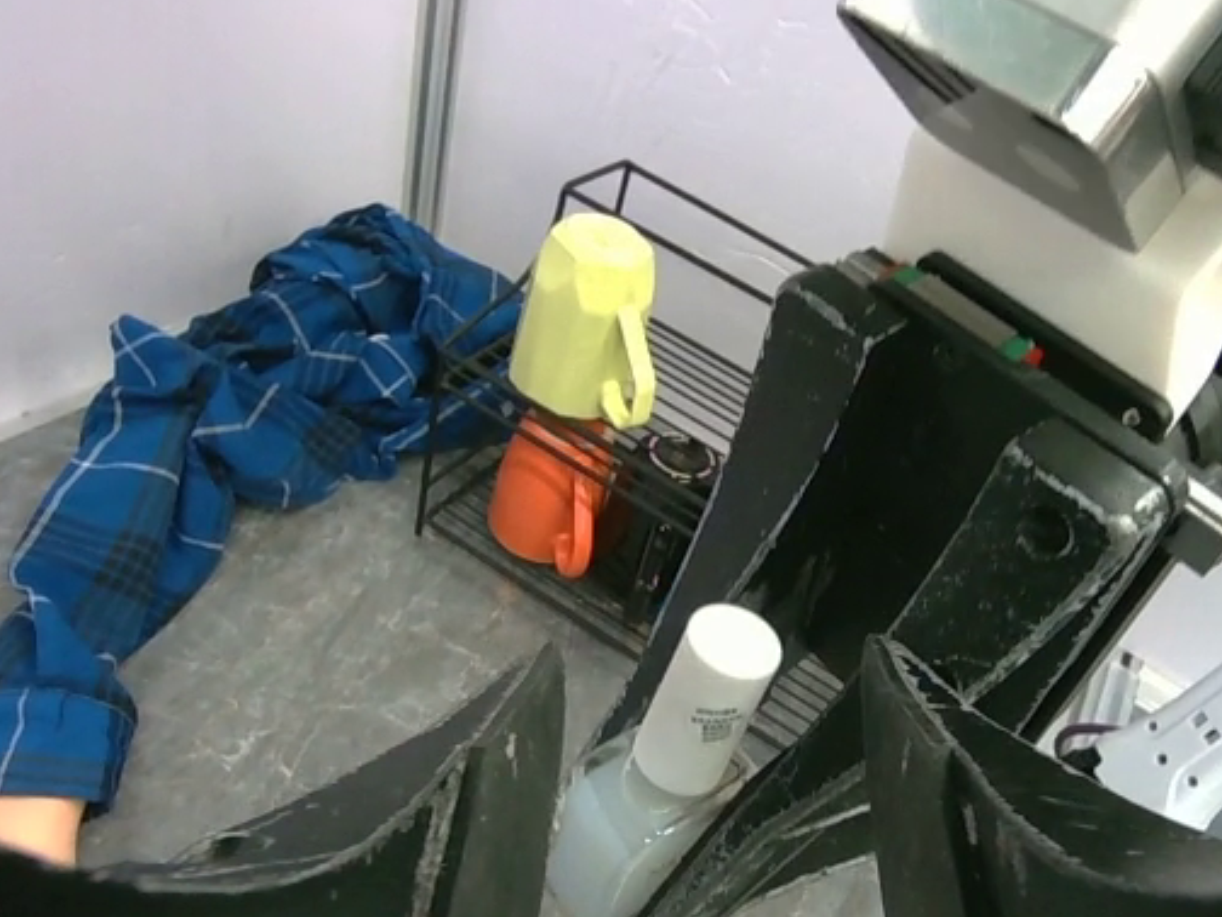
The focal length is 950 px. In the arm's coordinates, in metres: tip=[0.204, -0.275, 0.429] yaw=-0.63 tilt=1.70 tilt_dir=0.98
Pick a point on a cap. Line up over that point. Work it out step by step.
Cap: pixel (711, 690)
Spot straight below the gripper: (713, 665)
Error right in the picture: about 0.001 m
Error up in the picture: about -0.004 m
Picture right, in the arm's axes = (cos(yaw), sin(yaw)) = (cos(-0.63), sin(-0.63)) = (0.808, -0.589)
Picture up, in the arm's axes = (-sin(yaw), cos(yaw)) = (0.589, 0.808)
Move = error right * picture right + error up * picture up = 0.001 * (0.808, -0.589) + (-0.004) * (0.589, 0.808) = (-0.002, -0.004) m
Goal = tip + move = (0.204, -0.275) + (-0.002, -0.004) = (0.202, -0.279) m
Length of the move = sqrt((-0.002)^2 + (-0.004)^2) = 0.004 m
Already lined up (within 0.02 m)? 0.004 < 0.02, so yes
